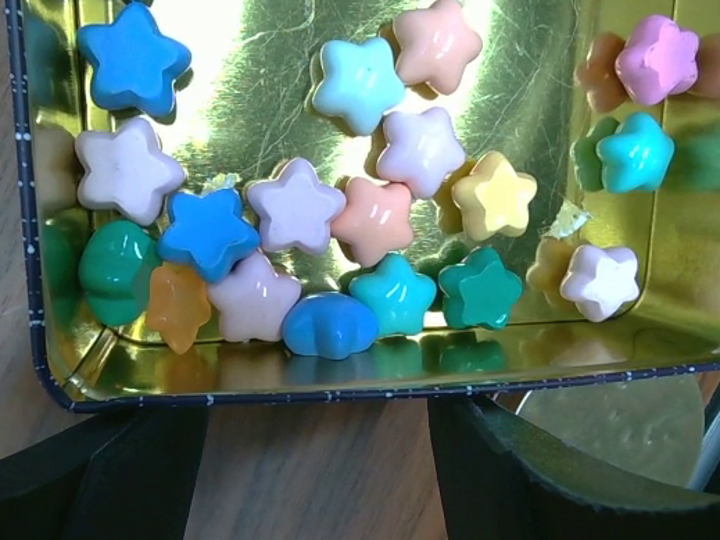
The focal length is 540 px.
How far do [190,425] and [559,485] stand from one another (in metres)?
0.09

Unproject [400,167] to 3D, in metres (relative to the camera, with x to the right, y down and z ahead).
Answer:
(0.010, -0.026, 0.139)

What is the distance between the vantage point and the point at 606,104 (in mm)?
164

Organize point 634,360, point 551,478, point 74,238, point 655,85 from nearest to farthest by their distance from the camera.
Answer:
point 551,478, point 74,238, point 634,360, point 655,85

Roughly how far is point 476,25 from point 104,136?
10.0 cm

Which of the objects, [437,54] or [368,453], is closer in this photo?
[437,54]

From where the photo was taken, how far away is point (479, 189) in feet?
0.47

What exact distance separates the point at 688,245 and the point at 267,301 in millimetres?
126

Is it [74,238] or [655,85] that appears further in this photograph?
[655,85]

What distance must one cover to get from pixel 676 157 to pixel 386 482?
13.4 cm

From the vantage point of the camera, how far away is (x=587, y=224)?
16.8cm

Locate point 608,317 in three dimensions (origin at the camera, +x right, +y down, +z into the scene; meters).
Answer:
(0.075, 0.014, 0.164)

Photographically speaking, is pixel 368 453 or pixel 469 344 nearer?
pixel 469 344

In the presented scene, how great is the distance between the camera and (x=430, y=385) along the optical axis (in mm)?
112

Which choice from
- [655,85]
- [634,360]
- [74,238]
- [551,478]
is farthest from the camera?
[655,85]

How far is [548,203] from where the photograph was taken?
164 mm

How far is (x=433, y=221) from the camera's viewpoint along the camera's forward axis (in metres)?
0.15

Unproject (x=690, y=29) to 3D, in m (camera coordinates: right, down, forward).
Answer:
(0.095, -0.069, 0.158)

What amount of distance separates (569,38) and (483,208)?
6.0 cm

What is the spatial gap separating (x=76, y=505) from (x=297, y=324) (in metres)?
0.07

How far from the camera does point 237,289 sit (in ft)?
0.42

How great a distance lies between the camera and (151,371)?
113mm

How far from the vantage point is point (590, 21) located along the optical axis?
0.524 ft
